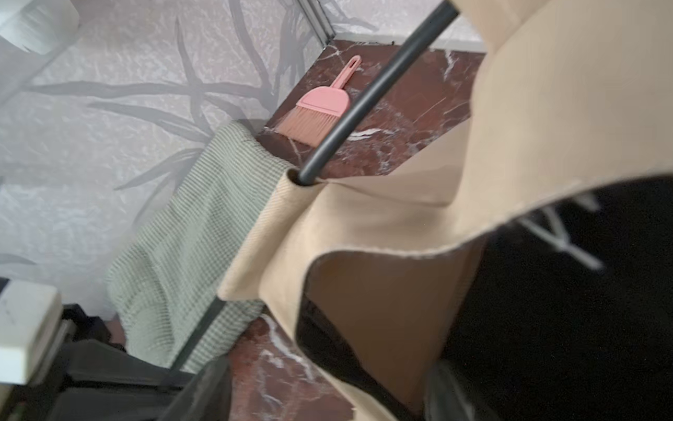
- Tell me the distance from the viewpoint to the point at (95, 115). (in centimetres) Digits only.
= 55.4
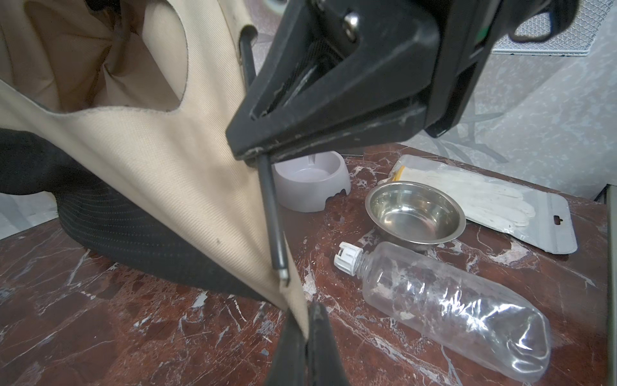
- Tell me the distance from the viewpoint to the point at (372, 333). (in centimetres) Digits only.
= 23.4
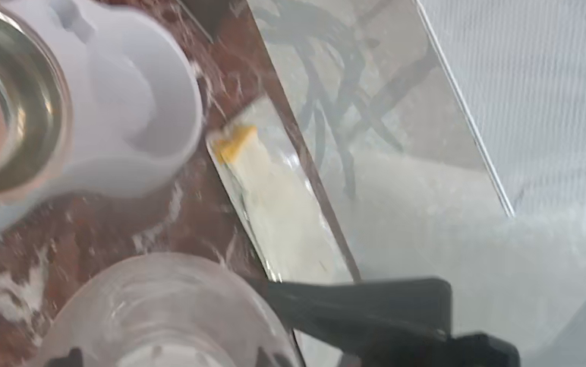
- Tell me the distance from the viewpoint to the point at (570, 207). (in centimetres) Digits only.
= 68.5
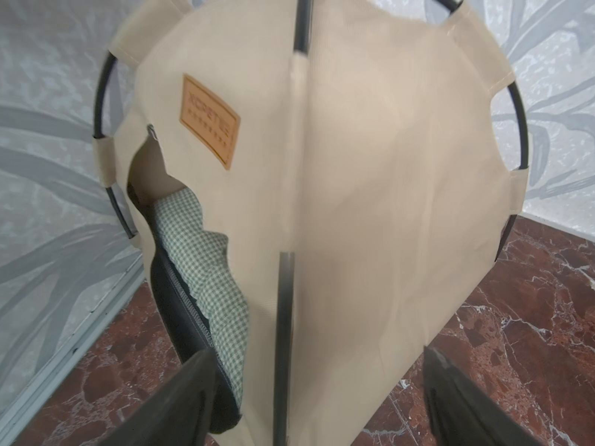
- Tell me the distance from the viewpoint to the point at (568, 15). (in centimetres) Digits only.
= 29.4
